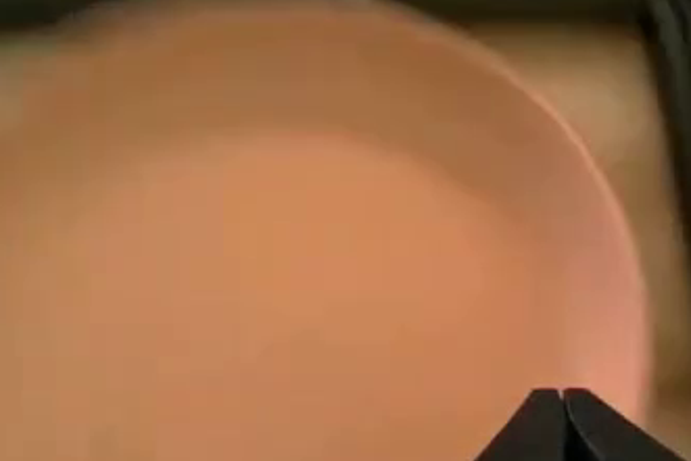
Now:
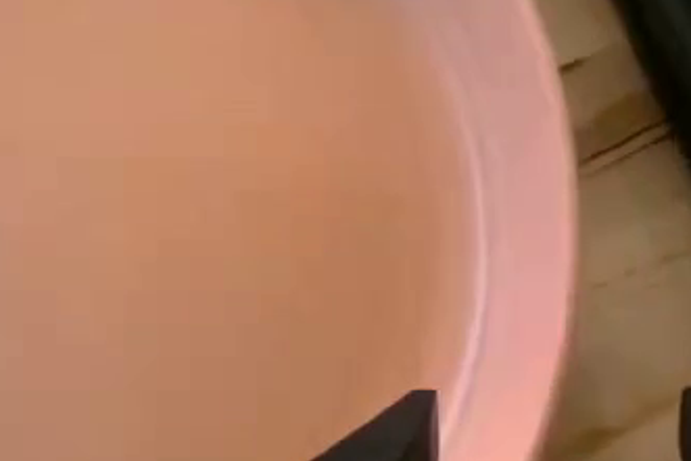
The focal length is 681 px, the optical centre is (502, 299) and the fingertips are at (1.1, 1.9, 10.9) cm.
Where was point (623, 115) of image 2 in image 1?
[684, 389]
